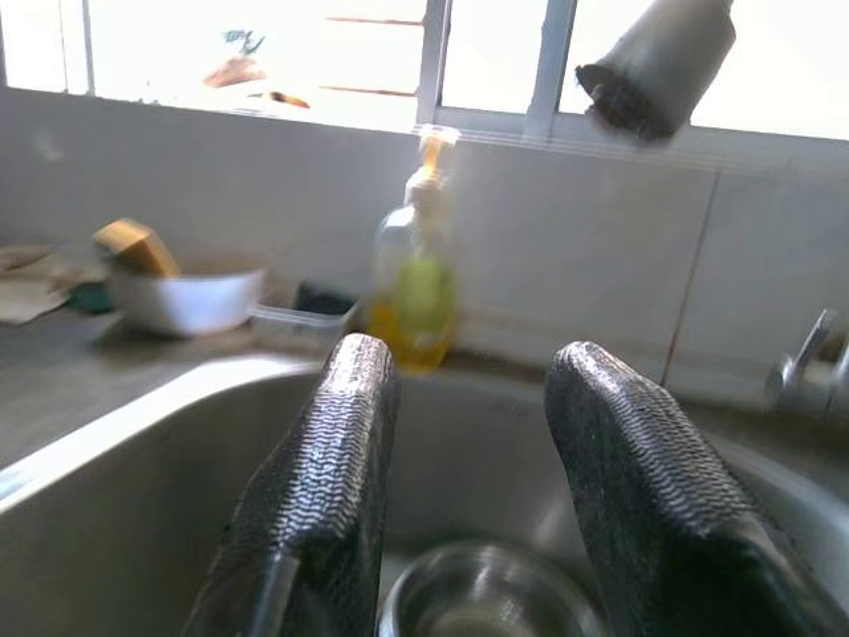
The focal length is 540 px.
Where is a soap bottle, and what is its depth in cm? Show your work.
Pixel: (414, 305)
Opposite edges: (376, 245), (452, 250)
Size in the image = sqrt((452 - 376)^2 + (250 - 245)^2) = 76 px
Actual size ≈ 6.4 cm
Distance = focal length * actual size / size in the image = 540 * 6.4 / 76 = 45.5 cm
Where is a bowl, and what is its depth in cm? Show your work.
Pixel: (470, 589)
Opposite edges: (391, 589), (579, 589)
Size in the image = 579 - 391 = 188 px
Actual size ≈ 15.2 cm
Distance = focal length * actual size / size in the image = 540 * 15.2 / 188 = 43.7 cm
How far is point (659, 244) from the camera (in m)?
0.45
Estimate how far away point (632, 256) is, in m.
0.45
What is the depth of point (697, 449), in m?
0.06
